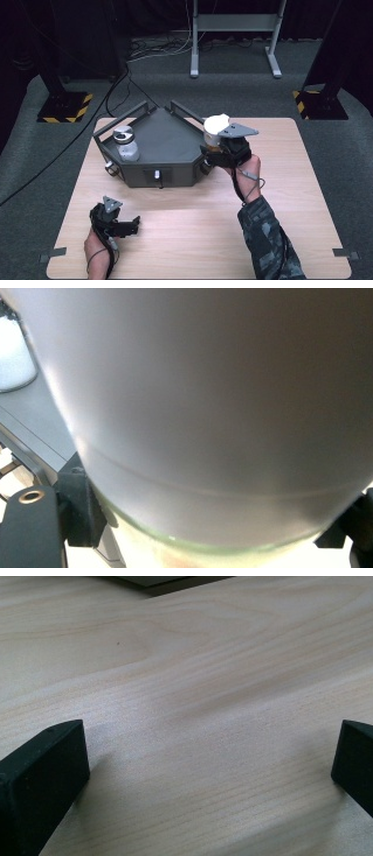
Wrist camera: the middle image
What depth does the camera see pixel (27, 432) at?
20.3 centimeters.
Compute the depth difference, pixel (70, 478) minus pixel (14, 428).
-13.1 centimeters.
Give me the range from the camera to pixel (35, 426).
20.9 centimeters.
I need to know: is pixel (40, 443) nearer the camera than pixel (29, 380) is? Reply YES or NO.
YES.
